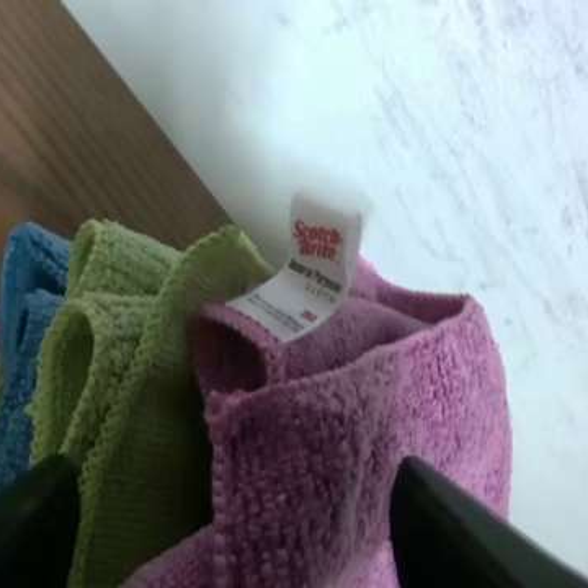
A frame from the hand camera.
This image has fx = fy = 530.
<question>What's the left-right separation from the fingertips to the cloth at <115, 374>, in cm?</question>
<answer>left 2.0 cm</answer>
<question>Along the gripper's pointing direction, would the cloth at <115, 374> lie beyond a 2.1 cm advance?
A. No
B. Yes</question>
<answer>A</answer>
